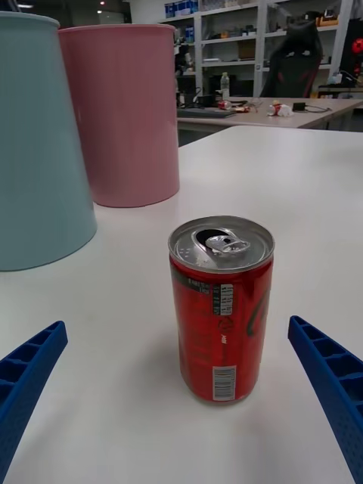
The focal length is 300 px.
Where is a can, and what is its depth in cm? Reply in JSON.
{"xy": [222, 280], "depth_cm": 12.9}
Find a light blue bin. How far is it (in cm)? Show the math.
Pixel: (45, 202)
Edge pixels: (48, 18), (48, 262)
Apparent size = 262 − 18 = 244 px
True size ≈ 22.8 cm
Distance from the camera = focal length × true size ÷ apparent size = 300 × 22.8 ÷ 244 = 28.0 cm
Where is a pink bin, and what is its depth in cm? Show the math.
Pixel: (122, 93)
Edge pixels: (116, 25), (122, 207)
Apparent size = √((122 − 116)² + (207 − 25)²) = 182 px
True size ≈ 21.9 cm
Distance from the camera = focal length × true size ÷ apparent size = 300 × 21.9 ÷ 182 = 36.1 cm
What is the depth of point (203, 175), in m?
0.54
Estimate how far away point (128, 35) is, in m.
0.33
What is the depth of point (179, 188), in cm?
49.4
